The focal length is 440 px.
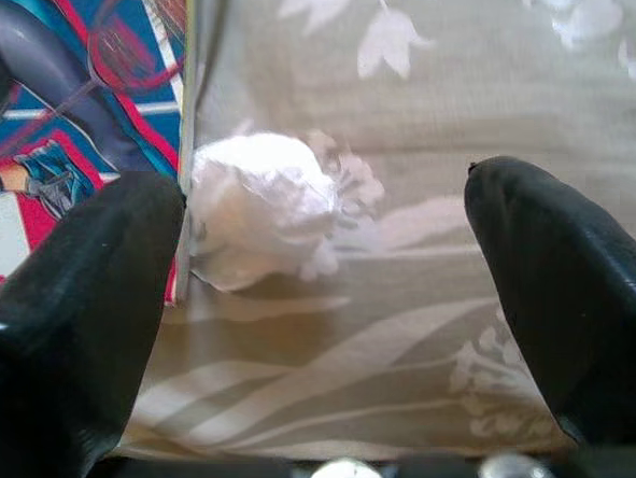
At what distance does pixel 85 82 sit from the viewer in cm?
16.2

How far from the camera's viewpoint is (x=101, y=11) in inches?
6.38

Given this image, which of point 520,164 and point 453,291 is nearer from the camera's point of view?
point 520,164

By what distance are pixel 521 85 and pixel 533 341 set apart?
12.5 centimetres

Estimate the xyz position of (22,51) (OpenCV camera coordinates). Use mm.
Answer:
(-112, -71, 164)

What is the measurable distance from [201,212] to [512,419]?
0.494 feet

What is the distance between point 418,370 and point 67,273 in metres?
0.140

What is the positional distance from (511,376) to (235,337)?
0.360ft

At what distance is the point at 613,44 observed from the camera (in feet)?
0.536

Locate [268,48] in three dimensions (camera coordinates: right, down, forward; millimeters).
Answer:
(-20, -77, 173)

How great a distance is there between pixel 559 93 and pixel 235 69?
127mm

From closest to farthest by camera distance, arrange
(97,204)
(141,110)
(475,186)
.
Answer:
(97,204) < (475,186) < (141,110)

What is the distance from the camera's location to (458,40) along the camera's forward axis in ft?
0.548

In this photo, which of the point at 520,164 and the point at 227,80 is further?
the point at 227,80

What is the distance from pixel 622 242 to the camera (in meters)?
0.061

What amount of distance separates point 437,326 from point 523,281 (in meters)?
0.092

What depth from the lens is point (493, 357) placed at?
16.4cm

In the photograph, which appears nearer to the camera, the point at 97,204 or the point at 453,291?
the point at 97,204

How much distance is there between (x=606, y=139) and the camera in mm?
160

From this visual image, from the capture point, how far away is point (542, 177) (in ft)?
0.255

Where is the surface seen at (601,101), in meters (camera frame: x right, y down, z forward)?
(0.109, -0.053, 0.161)

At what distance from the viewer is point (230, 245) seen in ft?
0.521

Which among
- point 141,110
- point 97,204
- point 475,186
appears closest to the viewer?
point 97,204
